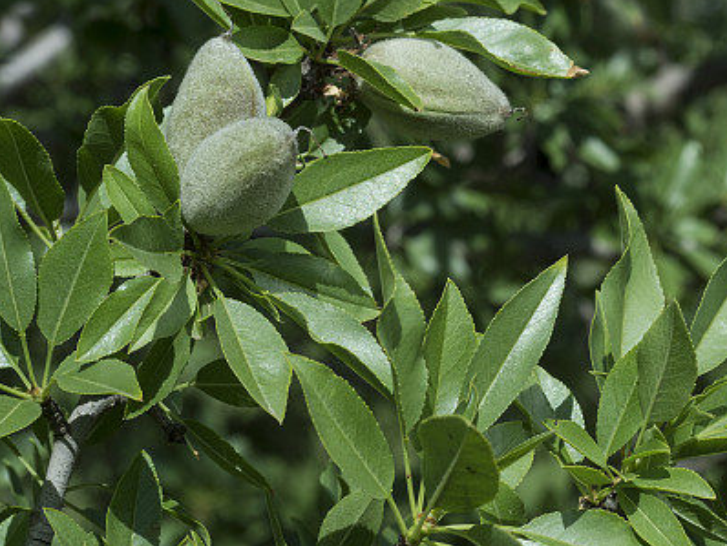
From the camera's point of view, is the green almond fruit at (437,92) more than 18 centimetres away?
Yep.
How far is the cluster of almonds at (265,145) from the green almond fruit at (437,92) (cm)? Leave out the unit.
4.5
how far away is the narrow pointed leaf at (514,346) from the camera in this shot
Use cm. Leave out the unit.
32.4
